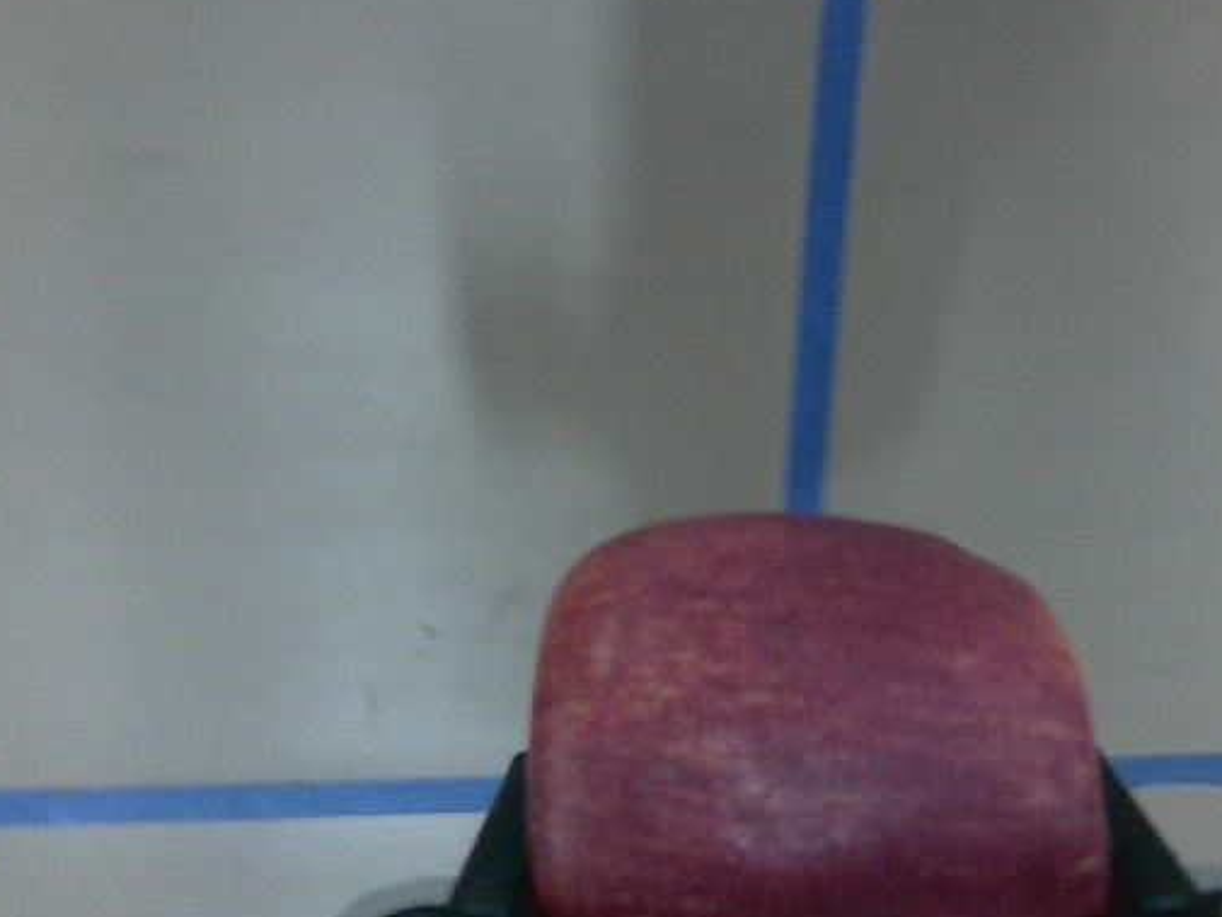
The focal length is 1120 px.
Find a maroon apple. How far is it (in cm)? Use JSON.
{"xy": [811, 744], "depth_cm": 12.7}
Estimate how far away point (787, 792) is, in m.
0.125
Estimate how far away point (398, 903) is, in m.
0.279
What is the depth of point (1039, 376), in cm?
27.0
